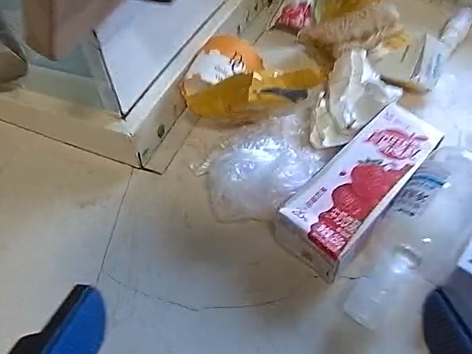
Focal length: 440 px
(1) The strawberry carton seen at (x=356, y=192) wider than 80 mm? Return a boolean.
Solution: False
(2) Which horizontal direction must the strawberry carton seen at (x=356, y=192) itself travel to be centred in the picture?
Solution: Left
